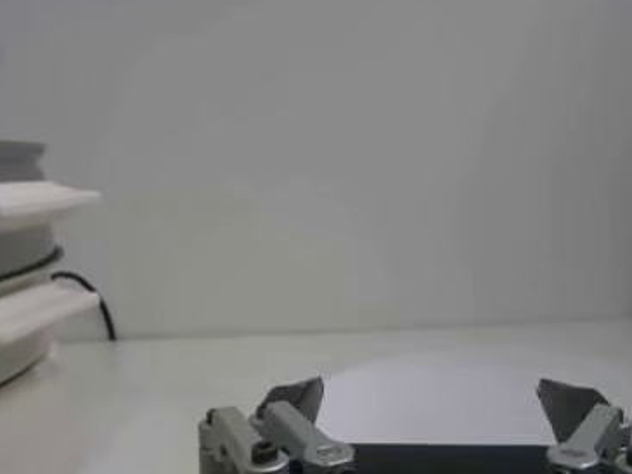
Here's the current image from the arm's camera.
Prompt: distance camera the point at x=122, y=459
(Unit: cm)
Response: 43 centimetres

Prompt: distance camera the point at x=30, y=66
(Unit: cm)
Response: 68 centimetres

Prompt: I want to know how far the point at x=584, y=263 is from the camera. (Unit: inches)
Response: 25 inches

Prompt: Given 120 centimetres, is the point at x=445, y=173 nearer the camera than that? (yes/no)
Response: Yes

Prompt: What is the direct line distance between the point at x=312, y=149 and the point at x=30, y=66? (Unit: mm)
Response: 318 millimetres

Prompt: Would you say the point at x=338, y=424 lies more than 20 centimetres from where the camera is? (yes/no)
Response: Yes

